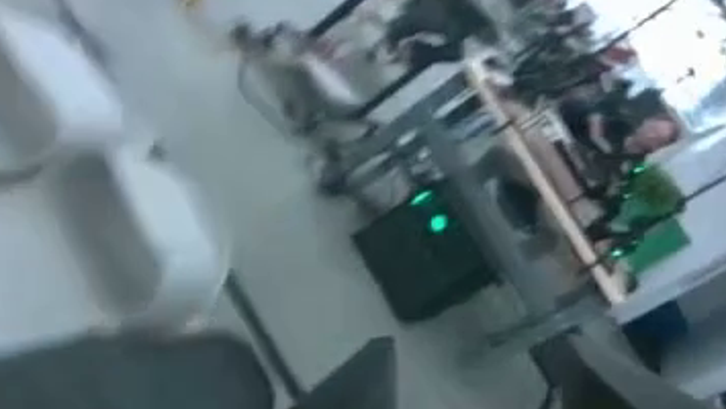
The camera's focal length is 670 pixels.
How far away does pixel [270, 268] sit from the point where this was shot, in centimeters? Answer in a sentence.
The distance from the camera to pixel [270, 268] is 240.0 cm.

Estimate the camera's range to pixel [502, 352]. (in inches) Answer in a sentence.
Pixel [502, 352] sits 119.5 in from the camera.

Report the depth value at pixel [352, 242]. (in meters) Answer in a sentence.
The camera sees pixel [352, 242] at a depth of 2.999 m.

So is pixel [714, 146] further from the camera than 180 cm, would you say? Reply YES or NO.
YES

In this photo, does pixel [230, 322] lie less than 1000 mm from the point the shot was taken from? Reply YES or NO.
NO

